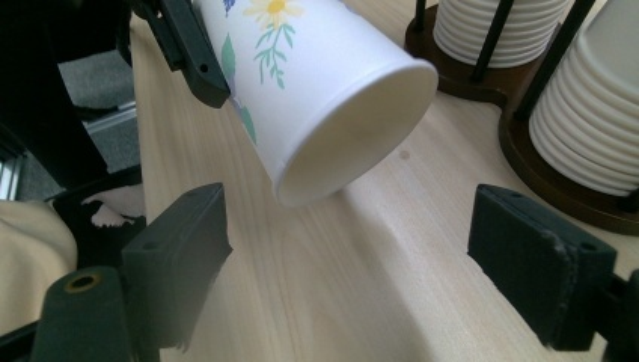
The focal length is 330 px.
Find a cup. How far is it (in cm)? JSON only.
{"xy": [333, 92], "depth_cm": 8.7}
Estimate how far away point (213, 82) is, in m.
0.12
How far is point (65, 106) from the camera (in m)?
0.37
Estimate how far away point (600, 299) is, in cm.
6.4
